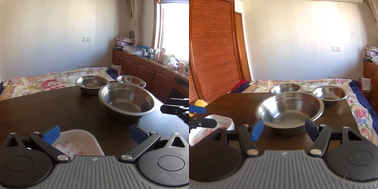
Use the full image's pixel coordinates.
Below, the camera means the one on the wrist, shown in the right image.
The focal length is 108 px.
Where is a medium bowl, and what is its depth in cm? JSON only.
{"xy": [285, 88], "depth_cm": 47.3}
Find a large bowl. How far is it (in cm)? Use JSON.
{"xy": [291, 110], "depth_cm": 34.3}
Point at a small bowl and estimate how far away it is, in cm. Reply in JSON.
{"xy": [330, 93], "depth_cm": 39.1}
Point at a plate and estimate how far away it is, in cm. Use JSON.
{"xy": [224, 123], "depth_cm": 30.0}
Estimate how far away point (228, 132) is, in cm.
7.9
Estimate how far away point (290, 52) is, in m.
2.049
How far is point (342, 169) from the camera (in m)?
0.039
